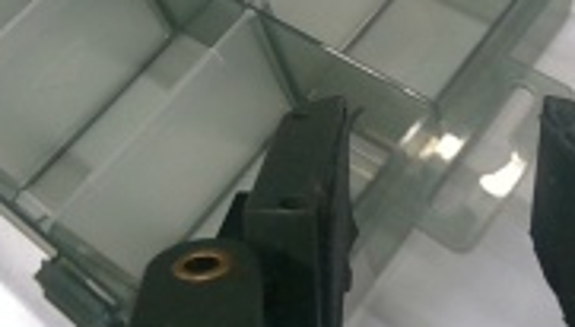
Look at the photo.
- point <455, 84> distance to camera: 13.1 cm
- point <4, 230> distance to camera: 19.5 cm
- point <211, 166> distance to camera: 17.0 cm
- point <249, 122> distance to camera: 17.2 cm
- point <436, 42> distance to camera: 18.5 cm
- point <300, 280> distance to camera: 7.8 cm
